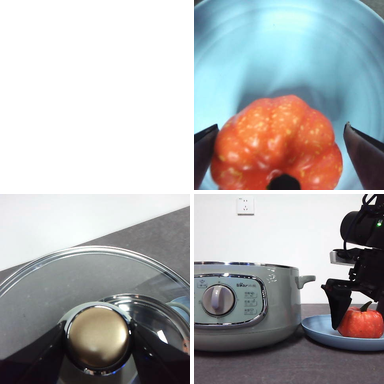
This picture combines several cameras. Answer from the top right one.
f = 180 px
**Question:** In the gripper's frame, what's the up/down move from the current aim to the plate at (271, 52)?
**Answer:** Up: 2.0 inches

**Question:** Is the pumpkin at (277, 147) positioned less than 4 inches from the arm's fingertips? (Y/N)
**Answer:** Y

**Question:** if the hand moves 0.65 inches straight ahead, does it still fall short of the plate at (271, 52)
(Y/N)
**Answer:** Y

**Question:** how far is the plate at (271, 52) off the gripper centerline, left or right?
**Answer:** Left: 0.3 inches

